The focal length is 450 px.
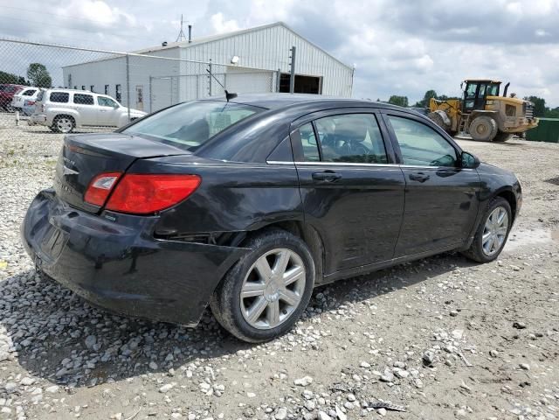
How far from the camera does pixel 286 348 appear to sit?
9.73ft

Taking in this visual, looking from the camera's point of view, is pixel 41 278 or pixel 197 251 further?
pixel 41 278

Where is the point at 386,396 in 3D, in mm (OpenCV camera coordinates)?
(608, 1059, 2547)

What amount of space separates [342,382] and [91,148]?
6.69 ft

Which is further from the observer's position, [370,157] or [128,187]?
[370,157]

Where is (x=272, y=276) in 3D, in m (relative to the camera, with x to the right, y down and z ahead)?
(-0.05, 0.43, 2.89)

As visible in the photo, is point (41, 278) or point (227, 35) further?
point (227, 35)

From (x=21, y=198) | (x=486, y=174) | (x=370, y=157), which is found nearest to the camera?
(x=370, y=157)

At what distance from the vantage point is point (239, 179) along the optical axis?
2.65 m

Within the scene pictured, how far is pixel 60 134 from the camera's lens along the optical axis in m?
16.5

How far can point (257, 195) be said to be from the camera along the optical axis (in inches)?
107

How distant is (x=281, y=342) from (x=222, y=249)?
870 mm

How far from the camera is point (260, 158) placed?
2816 millimetres

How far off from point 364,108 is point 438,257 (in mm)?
2154

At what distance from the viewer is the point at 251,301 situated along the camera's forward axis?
2898mm

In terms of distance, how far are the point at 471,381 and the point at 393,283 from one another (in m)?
1.44

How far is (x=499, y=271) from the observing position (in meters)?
4.62

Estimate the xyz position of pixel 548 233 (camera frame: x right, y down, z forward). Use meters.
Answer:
(3.75, 0.32, 6.25)

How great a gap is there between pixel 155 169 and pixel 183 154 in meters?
0.26

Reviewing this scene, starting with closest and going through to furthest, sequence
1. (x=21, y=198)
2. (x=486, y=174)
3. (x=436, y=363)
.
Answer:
(x=436, y=363), (x=486, y=174), (x=21, y=198)

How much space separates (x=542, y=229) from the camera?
6.43 metres

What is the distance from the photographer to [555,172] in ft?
42.8

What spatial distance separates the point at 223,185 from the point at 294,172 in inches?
21.5
